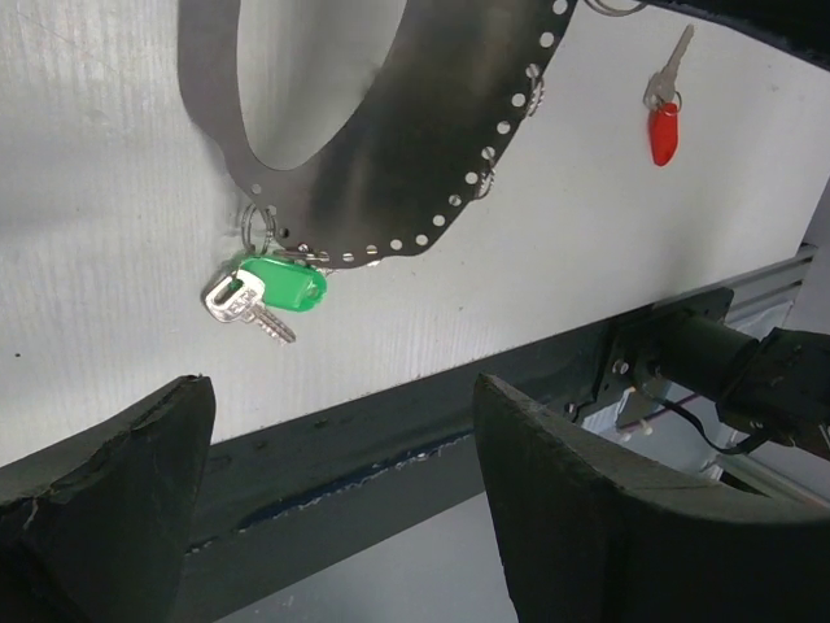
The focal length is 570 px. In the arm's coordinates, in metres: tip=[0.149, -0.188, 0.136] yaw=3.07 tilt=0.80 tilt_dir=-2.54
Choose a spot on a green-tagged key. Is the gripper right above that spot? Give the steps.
Green-tagged key: pixel (295, 282)
Spot straight below the gripper: (177, 279)
Gap right in the picture ≈ 0.049 m
Gap up in the picture ≈ -0.010 m
Picture right, in the arm's axes = (cos(yaw), sin(yaw)) = (cos(3.07), sin(3.07)) = (-0.997, 0.072)
Picture up, in the arm's axes = (-sin(yaw), cos(yaw)) = (-0.072, -0.997)
Move = gap right × picture right + gap up × picture up = 0.049 × (-0.997, 0.072) + (-0.010) × (-0.072, -0.997) = (-0.048, 0.013) m
Target = tip + move = (0.149, -0.188) + (-0.048, 0.013) = (0.101, -0.175) m
Length of the move = √((-0.048)² + 0.013²) = 0.050 m
Lined up (within 0.02 m)? 0.050 ≥ 0.02, so no
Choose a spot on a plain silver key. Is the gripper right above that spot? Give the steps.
Plain silver key: pixel (660, 94)
Spot straight below the gripper: (177, 279)
Gap right in the picture ≈ 0.308 m
Gap up in the picture ≈ 0.064 m
Picture right, in the arm's axes = (cos(yaw), sin(yaw)) = (cos(3.07), sin(3.07)) = (-0.997, 0.072)
Picture up, in the arm's axes = (-sin(yaw), cos(yaw)) = (-0.072, -0.997)
Move = gap right × picture right + gap up × picture up = 0.308 × (-0.997, 0.072) + 0.064 × (-0.072, -0.997) = (-0.312, -0.042) m
Target = tip + move = (0.149, -0.188) + (-0.312, -0.042) = (-0.163, -0.230) m
Length of the move = √((-0.312)² + (-0.042)²) = 0.315 m
Lined up (within 0.02 m)? 0.315 ≥ 0.02, so no
